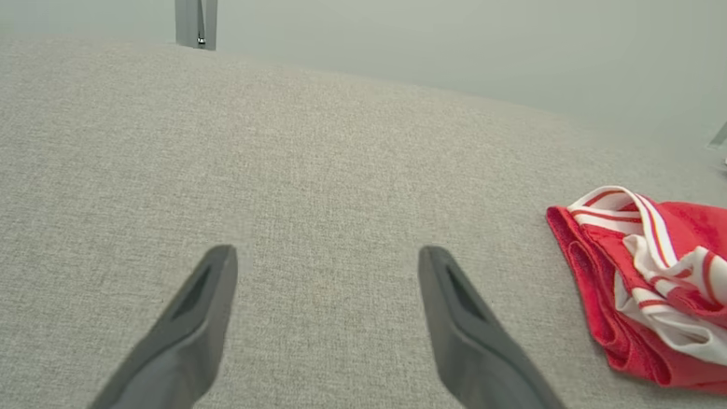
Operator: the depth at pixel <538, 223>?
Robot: 31.2 centimeters
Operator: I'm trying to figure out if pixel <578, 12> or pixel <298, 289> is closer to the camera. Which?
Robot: pixel <298, 289>
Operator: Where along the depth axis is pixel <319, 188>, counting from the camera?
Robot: 28.5 centimeters
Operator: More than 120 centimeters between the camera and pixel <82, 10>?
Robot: no
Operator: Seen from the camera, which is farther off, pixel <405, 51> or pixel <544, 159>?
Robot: pixel <405, 51>
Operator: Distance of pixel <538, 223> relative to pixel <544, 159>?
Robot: 10.1 centimeters
